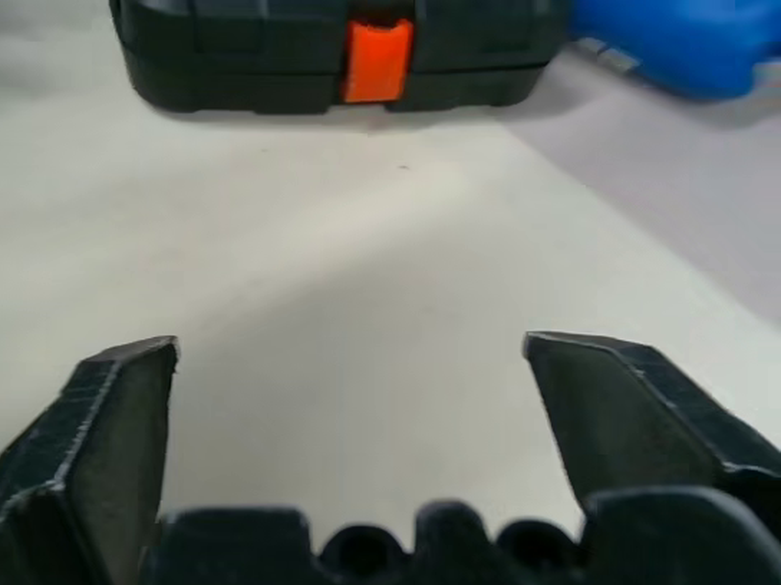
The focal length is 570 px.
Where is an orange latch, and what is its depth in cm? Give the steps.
Pixel: (376, 49)
Opposite edges: (375, 100), (381, 26)
Size in the image = sqrt((381 - 375)**2 + (100 - 26)**2) = 74 px
Real size ~ 3.2 cm
Depth = focal length * real size / size in the image = 570 * 3.2 / 74 = 24.6 cm
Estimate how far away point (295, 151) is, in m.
0.255
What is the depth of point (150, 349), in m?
0.086
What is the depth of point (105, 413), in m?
0.067
